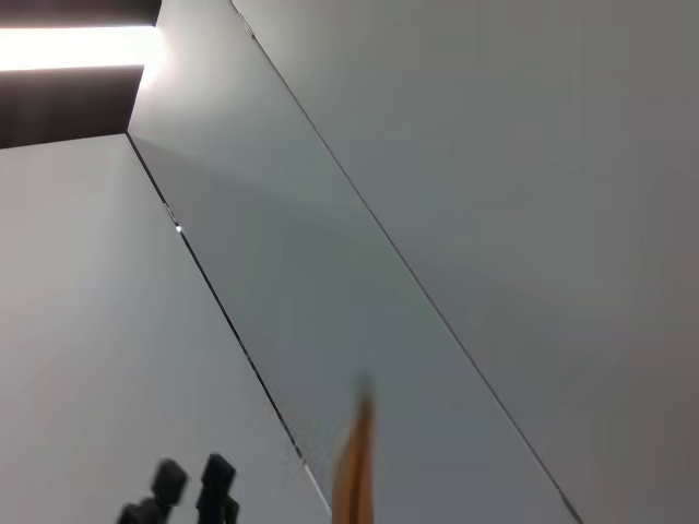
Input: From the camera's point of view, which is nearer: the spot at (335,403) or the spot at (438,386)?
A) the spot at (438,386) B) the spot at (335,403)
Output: A
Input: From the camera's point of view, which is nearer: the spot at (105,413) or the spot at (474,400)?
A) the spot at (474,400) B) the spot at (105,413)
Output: A
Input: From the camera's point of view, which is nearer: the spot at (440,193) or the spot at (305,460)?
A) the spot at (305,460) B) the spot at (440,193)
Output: B
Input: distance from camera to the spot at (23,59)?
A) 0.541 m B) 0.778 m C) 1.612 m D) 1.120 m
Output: D
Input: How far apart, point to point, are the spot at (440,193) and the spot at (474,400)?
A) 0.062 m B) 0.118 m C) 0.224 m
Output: C
